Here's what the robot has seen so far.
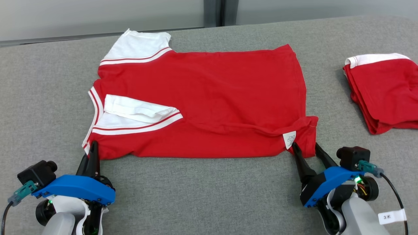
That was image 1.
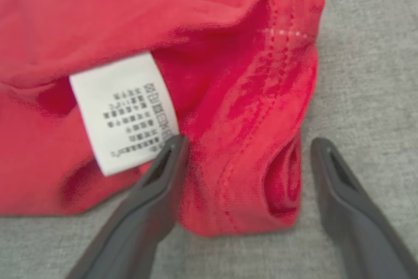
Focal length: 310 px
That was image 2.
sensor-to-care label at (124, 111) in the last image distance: 9.4 centimeters
